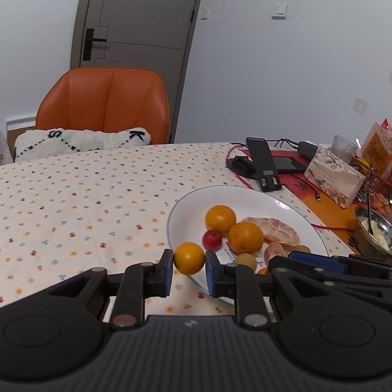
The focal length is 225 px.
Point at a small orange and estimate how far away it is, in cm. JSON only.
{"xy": [189, 259], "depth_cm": 14.6}
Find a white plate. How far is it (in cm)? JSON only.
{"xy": [288, 211], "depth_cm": 31.3}
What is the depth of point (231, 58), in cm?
113.2
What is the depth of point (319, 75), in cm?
72.1
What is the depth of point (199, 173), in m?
0.42
